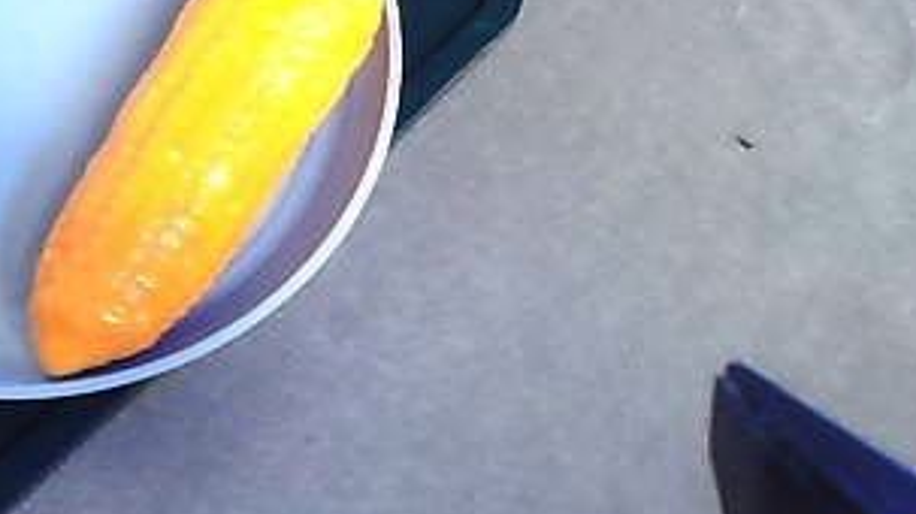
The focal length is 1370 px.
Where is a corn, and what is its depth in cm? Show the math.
Position in the image: (273, 34)
Opposite edges: (124, 106), (271, 201)
Size in pixels = √((271 - 124)² + (201 - 106)²) = 175 px
Physical size ≈ 4.4 cm
Distance = focal length · physical size / size in pixels = 1370 · 4.4 / 175 = 34.4 cm
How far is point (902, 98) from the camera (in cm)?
45.9
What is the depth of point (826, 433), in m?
0.105
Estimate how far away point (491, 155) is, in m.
0.411
